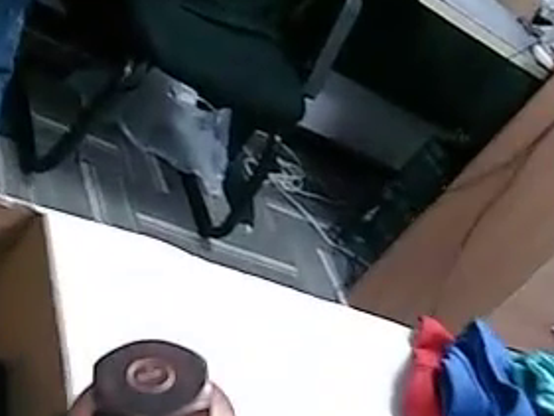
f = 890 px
For the log: distance between the surface at (97, 298) and the surface at (456, 253) (m)? Return JSON. Answer: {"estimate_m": 1.60}
Distance of the surface at (495, 12) from the lens (m)? Return JSON. Answer: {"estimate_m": 2.08}
Camera distance of the surface at (97, 298) (m)? Return JSON. Answer: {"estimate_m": 0.45}
From the camera, how far is the surface at (101, 338) (m)? Return JSON. Answer: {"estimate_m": 0.43}
If I'm looking through this camera, how far away is the surface at (456, 253) (m)? Return JSON. Answer: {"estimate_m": 1.98}
Please report the distance between the lens and the surface at (409, 192). Give it in m. Return JSON. Answer: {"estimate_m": 2.28}
I'd like to know the distance between the surface at (101, 338) and the surface at (409, 245). Give it in m. Return JSON. Answer: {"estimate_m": 1.69}
Need depth of the surface at (206, 119) from the camera. Give it in m. Return JSON. Answer: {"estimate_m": 2.12}
